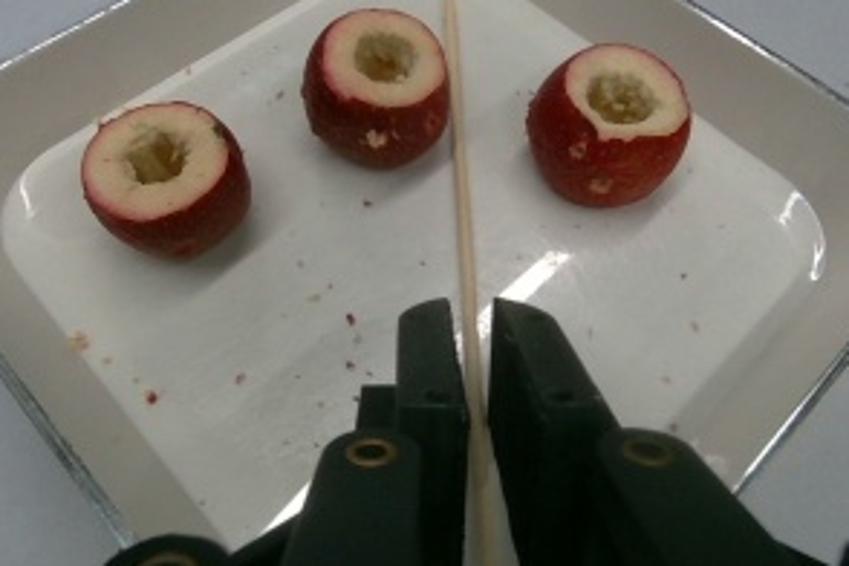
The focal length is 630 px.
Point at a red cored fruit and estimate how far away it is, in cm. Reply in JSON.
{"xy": [610, 114], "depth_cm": 12.5}
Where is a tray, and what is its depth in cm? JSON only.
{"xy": [186, 368], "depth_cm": 11.5}
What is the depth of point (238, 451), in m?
0.108
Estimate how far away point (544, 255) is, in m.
0.127
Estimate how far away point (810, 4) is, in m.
0.166
